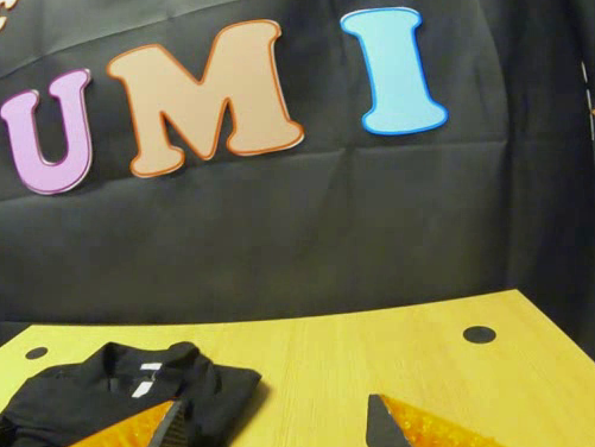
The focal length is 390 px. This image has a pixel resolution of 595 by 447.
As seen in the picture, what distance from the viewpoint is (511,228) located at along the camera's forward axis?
0.721 m

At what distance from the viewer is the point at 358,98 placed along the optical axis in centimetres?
70.8

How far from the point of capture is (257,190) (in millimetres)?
752

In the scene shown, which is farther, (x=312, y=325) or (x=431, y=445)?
(x=312, y=325)

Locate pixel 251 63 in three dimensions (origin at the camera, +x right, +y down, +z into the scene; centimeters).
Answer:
(-8.2, -35.9, 70.9)

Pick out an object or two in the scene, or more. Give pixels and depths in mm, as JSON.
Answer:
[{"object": "table", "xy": [330, 379], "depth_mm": 510}, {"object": "garment", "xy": [211, 403], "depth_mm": 456}]

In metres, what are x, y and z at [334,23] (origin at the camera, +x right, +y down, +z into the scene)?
(0.081, -0.456, 0.687)

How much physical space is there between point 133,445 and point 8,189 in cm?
100.2

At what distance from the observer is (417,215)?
0.730 meters

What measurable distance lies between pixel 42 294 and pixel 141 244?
0.356 meters

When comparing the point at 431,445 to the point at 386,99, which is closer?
the point at 431,445

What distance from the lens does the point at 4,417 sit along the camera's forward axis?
0.368 m

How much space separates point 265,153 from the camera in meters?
0.740

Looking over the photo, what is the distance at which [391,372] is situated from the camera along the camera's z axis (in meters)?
0.505

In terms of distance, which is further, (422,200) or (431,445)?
(422,200)

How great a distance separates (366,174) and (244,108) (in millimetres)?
272

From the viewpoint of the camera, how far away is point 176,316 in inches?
31.85

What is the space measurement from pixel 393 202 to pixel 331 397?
16.74 inches
